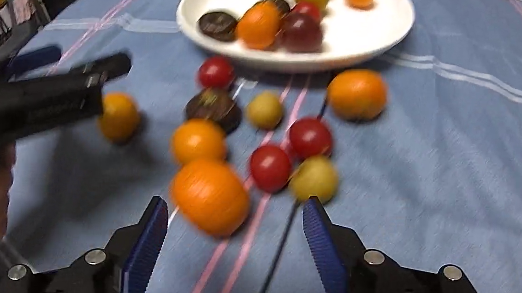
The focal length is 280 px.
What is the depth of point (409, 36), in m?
0.252
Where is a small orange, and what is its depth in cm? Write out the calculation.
Location: (197, 139)
Opposite edges: (170, 143), (225, 137)
Size in the image = √((225 − 170)² + (143 − 137)²) = 55 px
Physical size ≈ 3.7 cm
Distance from the camera = focal length × physical size ÷ size in the image = 280 × 3.7 ÷ 55 = 18.8 cm
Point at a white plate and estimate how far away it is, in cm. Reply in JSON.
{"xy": [356, 35], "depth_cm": 25.5}
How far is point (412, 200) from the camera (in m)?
0.150
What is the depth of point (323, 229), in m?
0.089
